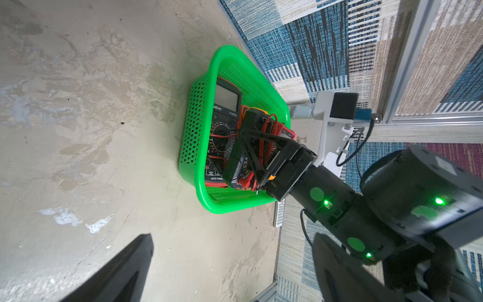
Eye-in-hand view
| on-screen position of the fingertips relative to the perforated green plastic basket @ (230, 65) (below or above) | Below |
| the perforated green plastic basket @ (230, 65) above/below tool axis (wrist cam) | Up: 72 mm |
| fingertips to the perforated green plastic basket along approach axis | 276 mm |
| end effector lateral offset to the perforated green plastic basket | Left: 5 mm |
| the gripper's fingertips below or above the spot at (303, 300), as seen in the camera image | Above |
